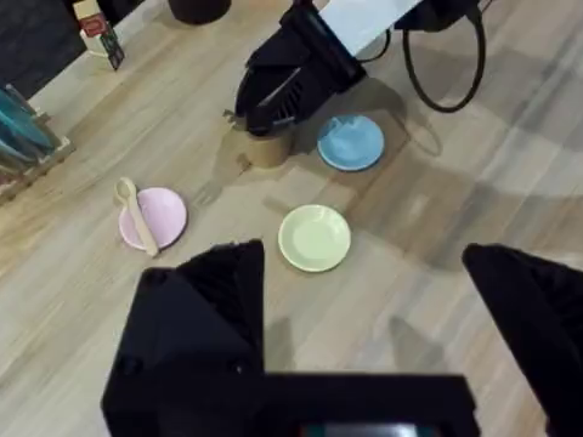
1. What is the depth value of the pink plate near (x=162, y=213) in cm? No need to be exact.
52
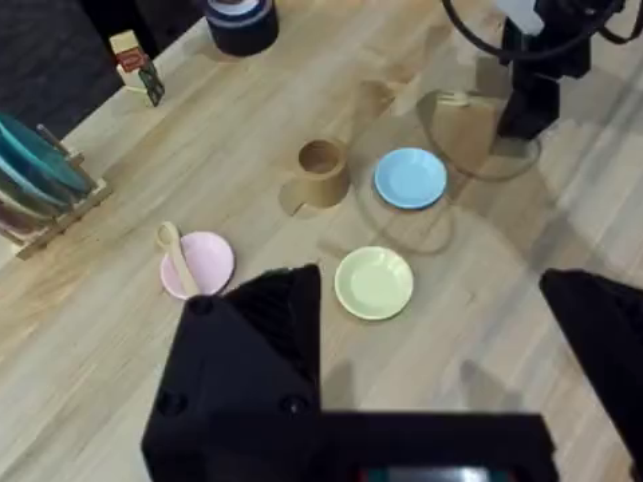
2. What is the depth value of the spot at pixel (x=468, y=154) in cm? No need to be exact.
57
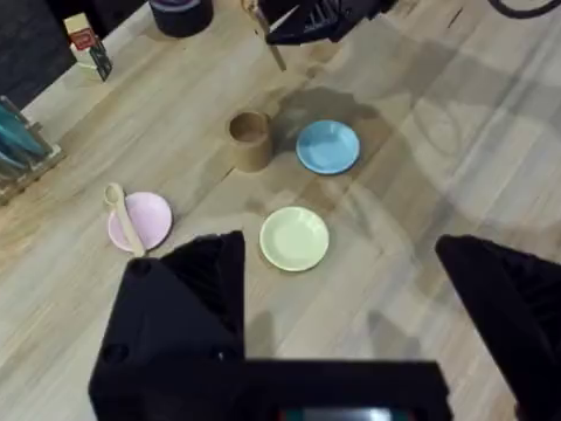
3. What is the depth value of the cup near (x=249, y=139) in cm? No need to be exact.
54
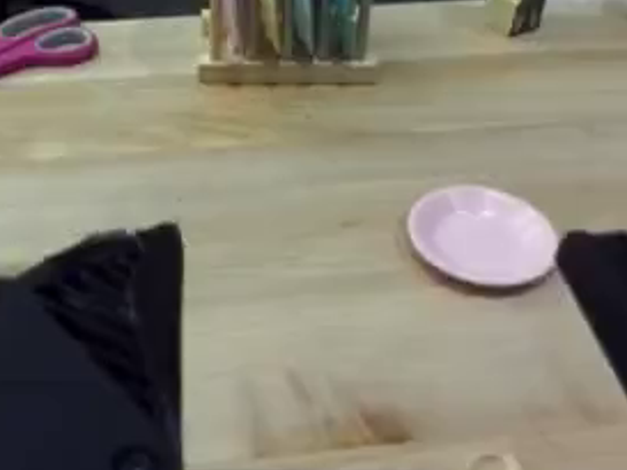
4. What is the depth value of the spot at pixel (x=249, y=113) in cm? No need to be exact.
57
